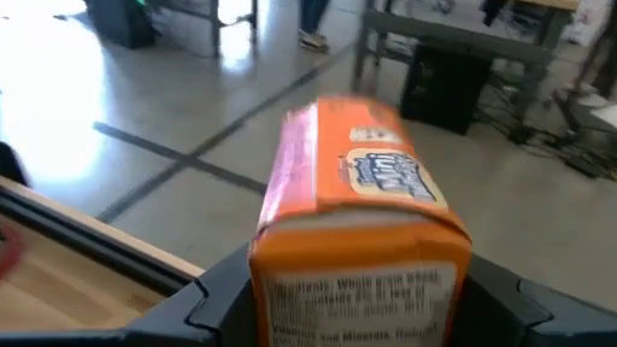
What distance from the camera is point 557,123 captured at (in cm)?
269.7

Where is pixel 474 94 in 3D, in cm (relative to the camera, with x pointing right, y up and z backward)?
(99.6, 47.4, -233.9)

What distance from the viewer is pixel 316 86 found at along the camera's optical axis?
9.348 feet

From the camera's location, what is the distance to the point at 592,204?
6.642 ft

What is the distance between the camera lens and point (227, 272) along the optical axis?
78 millimetres

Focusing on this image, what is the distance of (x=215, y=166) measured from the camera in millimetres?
1942

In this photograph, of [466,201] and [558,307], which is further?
[466,201]

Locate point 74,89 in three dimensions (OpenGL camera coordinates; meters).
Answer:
(-1.453, 0.519, -2.450)

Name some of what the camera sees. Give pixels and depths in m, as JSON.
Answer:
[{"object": "small orange box", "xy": [357, 230], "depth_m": 0.069}]

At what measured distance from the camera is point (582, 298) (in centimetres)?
150.2

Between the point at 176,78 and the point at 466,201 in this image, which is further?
the point at 176,78

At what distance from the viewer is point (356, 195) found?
7.3cm

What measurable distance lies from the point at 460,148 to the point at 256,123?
124.3 centimetres

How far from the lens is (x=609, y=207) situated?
2008 millimetres

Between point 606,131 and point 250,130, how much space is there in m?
2.313

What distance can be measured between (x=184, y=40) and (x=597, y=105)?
123.19 inches

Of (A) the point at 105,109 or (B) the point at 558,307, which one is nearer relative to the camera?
(B) the point at 558,307
